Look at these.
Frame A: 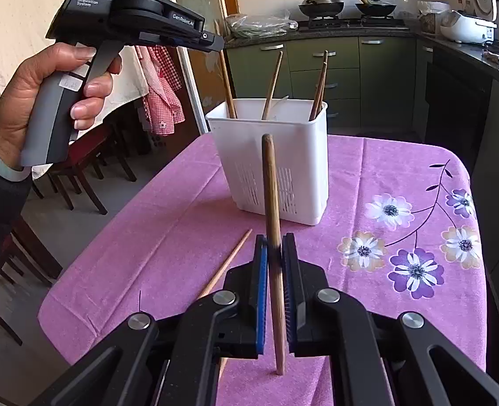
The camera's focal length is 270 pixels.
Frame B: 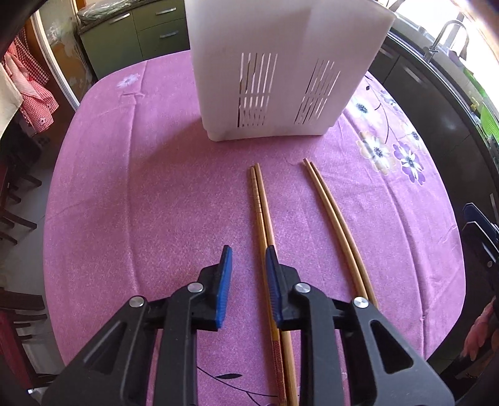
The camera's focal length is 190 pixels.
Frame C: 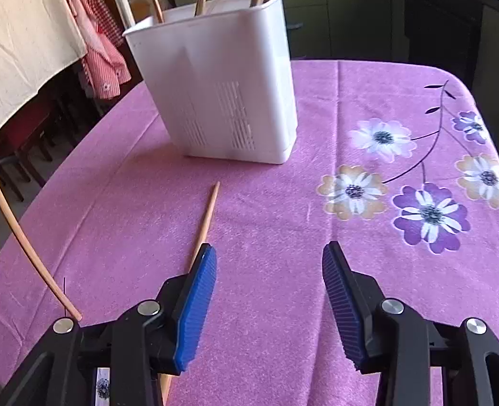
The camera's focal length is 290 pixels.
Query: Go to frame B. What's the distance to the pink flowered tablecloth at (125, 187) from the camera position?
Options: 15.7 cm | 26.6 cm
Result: 15.7 cm
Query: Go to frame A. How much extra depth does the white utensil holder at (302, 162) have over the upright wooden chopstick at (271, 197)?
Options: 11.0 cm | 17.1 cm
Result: 17.1 cm
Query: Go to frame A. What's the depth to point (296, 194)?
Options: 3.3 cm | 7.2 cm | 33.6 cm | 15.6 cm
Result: 33.6 cm
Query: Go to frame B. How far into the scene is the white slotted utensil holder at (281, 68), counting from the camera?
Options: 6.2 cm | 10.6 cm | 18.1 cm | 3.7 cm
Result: 10.6 cm
